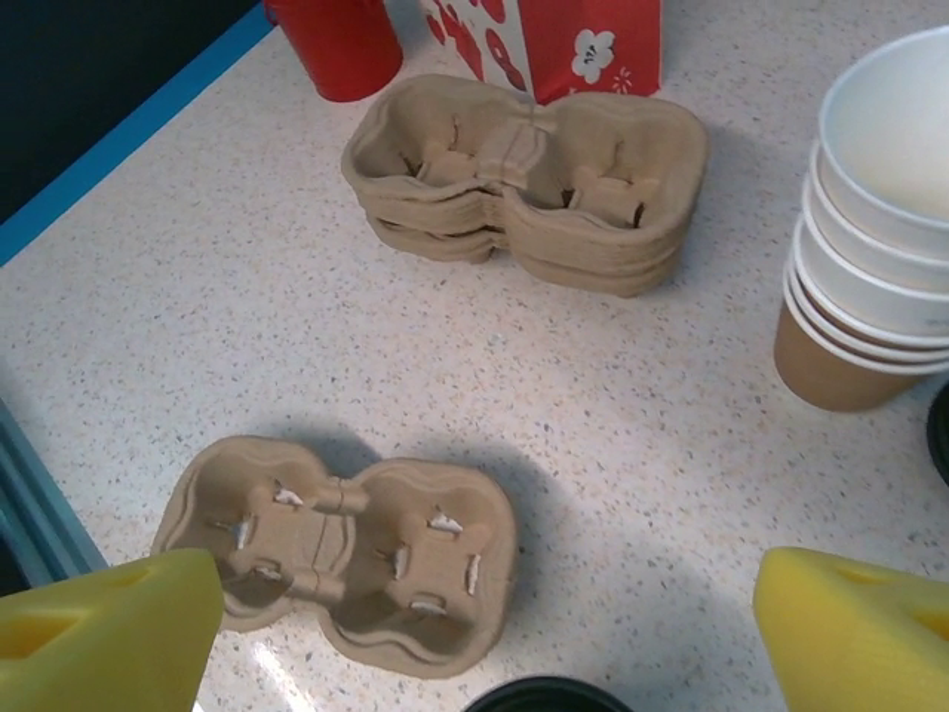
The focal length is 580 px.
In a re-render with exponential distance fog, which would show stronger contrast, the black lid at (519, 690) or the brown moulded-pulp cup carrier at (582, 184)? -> The black lid
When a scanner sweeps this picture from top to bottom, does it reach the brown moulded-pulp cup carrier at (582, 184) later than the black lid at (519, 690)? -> No
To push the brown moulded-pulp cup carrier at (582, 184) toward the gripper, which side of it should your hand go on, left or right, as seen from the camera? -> Right
